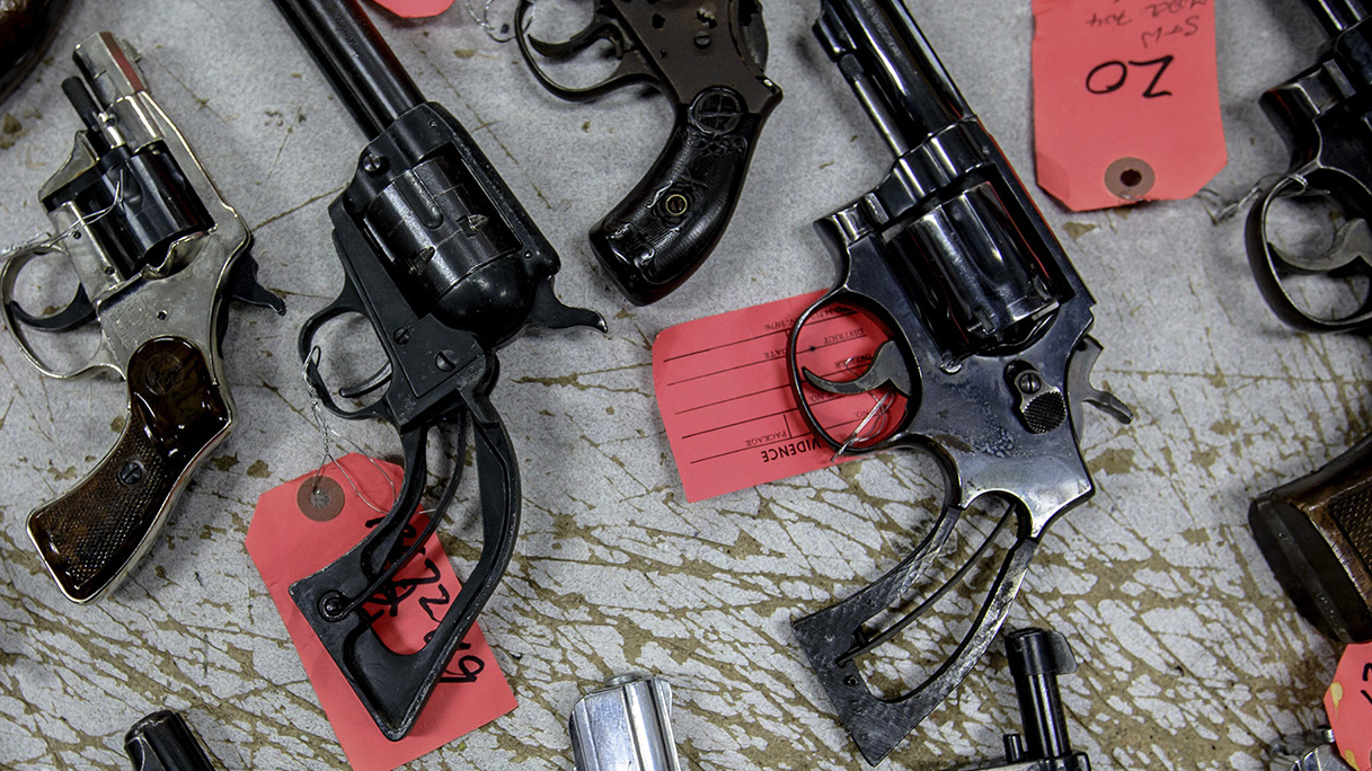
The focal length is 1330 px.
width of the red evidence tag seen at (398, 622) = 53 mm
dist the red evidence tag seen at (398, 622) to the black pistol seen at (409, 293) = 98 mm
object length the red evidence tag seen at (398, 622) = 93 mm
